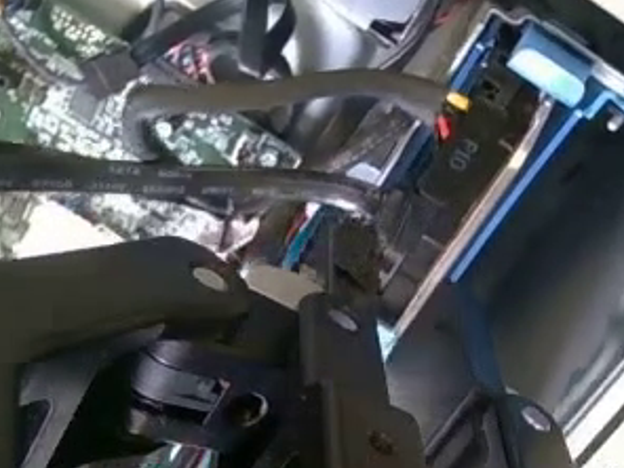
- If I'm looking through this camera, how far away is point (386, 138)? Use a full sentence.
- From the viewpoint of this photo, point (386, 138) is 0.206m away.
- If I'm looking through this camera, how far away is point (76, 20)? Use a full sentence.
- From the viewpoint of this photo, point (76, 20) is 0.329m away.
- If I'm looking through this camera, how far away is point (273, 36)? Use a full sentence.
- From the viewpoint of this photo, point (273, 36) is 0.278m away.
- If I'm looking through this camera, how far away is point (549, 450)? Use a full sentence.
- From the viewpoint of this photo, point (549, 450) is 0.108m away.
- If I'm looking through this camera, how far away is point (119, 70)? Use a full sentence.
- From the viewpoint of this photo, point (119, 70) is 0.309m away.
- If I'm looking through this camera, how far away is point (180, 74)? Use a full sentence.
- From the viewpoint of this photo, point (180, 74) is 0.322m away.
